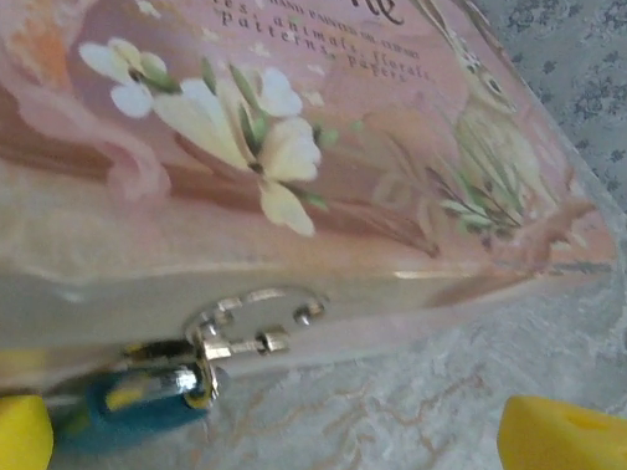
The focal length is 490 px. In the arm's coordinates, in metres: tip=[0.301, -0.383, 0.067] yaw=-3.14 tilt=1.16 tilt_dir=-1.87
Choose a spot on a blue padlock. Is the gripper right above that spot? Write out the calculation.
Blue padlock: pixel (130, 408)
Spot straight below the gripper: (169, 465)
Offset right in the picture ≈ -0.025 m
Offset up in the picture ≈ 0.001 m
Picture right, in the arm's axes = (cos(yaw), sin(yaw)) = (cos(-3.14), sin(-3.14)) = (-1.000, -0.002)
Picture up, in the arm's axes = (-sin(yaw), cos(yaw)) = (0.002, -1.000)
Move = offset right · picture right + offset up · picture up = -0.025 · (-1.000, -0.002) + 0.001 · (0.002, -1.000) = (0.025, -0.001) m
Goal = tip + move = (0.301, -0.383) + (0.025, -0.001) = (0.326, -0.384) m
Length of the move = √(0.025² + (-0.001)²) = 0.025 m
Lined up (within 0.02 m)? 0.025 ≥ 0.02, so no
